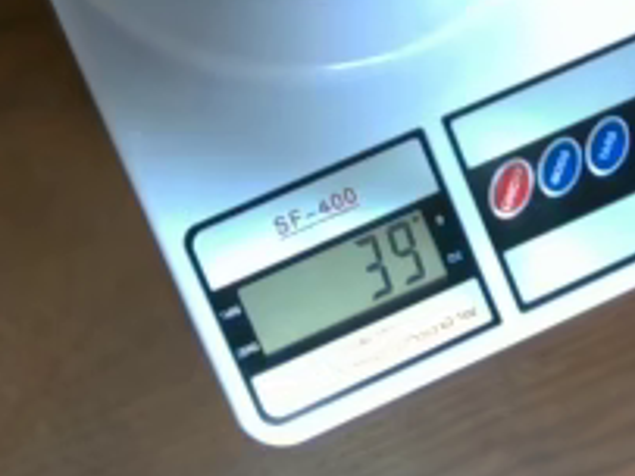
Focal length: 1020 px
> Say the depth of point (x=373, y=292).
roughly 0.263 meters
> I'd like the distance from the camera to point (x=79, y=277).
roughly 0.274 meters
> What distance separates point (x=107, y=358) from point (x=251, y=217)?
roughly 0.057 meters
